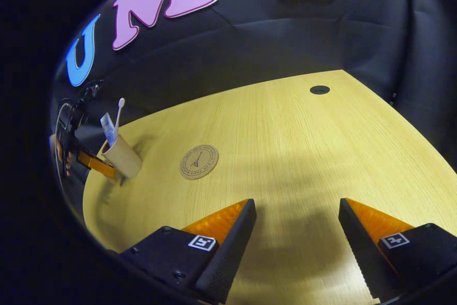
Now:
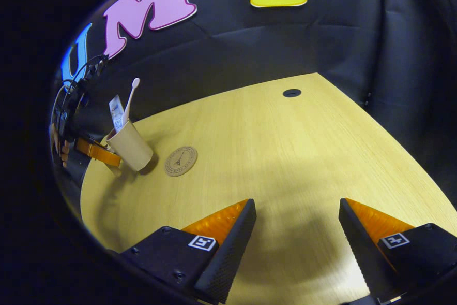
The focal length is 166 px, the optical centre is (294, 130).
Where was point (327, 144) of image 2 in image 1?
[364, 146]
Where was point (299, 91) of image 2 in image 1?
[327, 88]
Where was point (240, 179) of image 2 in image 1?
[272, 184]
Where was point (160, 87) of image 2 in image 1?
[174, 79]
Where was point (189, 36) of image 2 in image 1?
[210, 25]
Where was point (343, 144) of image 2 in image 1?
[380, 146]
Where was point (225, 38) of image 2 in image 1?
[248, 28]
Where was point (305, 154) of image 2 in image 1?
[343, 156]
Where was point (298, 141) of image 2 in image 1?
[334, 142]
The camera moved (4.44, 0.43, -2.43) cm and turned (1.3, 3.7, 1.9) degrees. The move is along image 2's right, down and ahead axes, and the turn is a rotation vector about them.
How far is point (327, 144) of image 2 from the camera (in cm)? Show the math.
In image 1: (364, 146)
Lens distortion: too large to triangulate
Depth by eye ≈ 30.0 cm
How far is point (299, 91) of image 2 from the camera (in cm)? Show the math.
In image 1: (327, 88)
Lens distortion: too large to triangulate
Depth by eye ≈ 47.5 cm
